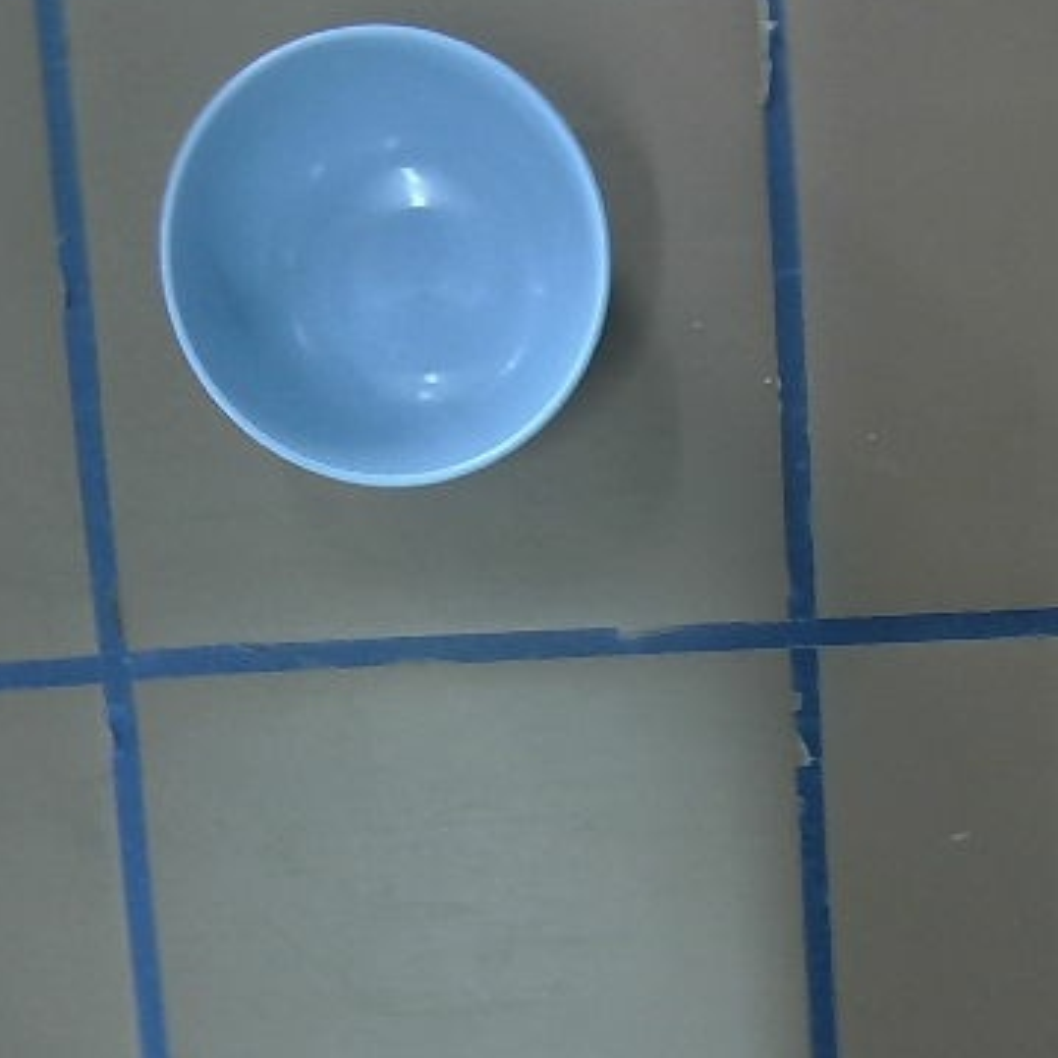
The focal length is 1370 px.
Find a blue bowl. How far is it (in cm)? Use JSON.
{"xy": [384, 246], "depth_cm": 45.3}
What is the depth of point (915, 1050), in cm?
49.1
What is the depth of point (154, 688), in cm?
48.0
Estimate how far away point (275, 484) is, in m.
0.472
